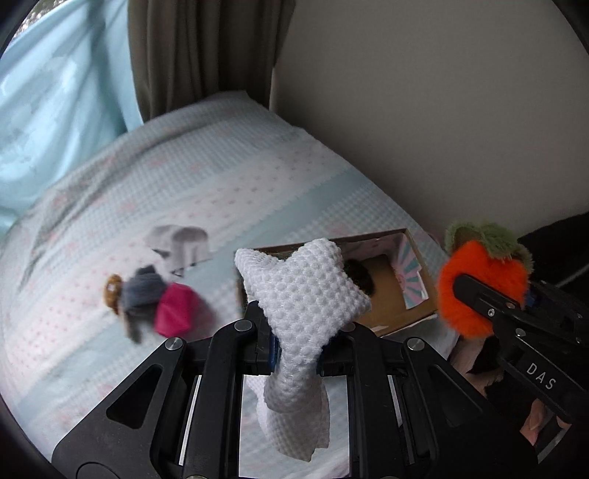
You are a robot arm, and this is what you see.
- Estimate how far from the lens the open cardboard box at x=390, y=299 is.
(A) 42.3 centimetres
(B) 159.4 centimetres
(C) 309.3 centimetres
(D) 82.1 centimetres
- A
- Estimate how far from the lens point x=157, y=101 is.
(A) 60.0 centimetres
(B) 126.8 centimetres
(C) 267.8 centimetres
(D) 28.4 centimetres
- A
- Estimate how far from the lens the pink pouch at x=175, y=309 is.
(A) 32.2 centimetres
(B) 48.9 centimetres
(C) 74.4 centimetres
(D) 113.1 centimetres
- A
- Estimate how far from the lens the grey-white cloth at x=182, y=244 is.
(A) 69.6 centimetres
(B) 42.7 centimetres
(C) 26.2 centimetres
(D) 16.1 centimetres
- B
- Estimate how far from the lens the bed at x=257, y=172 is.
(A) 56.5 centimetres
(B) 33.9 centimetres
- A
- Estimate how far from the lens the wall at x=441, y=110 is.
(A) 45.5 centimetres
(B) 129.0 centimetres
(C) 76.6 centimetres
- A
